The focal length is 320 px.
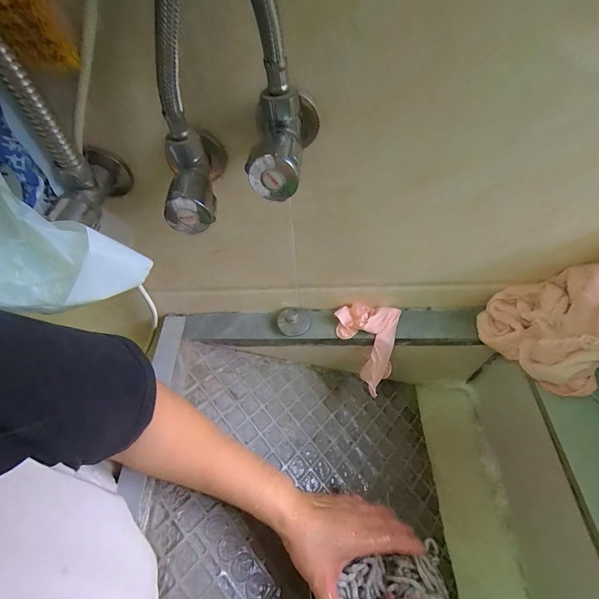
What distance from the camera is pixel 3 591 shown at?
0.148 m

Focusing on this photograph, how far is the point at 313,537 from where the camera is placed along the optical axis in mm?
312

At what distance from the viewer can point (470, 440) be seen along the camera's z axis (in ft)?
1.698

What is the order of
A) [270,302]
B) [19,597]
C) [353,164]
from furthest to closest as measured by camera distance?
[270,302]
[353,164]
[19,597]

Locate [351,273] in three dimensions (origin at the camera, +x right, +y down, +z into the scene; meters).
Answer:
(0.064, -0.032, 0.398)

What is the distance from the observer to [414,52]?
0.732ft

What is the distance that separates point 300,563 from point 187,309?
0.325m

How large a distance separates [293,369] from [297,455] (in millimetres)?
123

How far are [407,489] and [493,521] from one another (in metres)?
0.124

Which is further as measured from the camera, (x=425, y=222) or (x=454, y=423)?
(x=454, y=423)

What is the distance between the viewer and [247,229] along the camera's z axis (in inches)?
13.04

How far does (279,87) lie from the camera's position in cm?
19.4

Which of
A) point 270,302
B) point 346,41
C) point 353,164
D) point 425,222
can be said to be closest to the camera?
point 346,41

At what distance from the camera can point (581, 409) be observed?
1.350 ft

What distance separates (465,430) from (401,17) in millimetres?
550

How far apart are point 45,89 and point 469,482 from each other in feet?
2.182

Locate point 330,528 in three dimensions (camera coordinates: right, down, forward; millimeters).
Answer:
(31, 231, 324)

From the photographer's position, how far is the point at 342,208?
12.47 inches

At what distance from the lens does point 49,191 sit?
253 mm

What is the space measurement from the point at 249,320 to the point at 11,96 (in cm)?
32.2

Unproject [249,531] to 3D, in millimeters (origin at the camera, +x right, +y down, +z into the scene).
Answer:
(-56, 263, 363)

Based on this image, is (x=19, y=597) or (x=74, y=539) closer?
(x=19, y=597)

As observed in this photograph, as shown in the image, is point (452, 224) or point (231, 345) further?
point (231, 345)
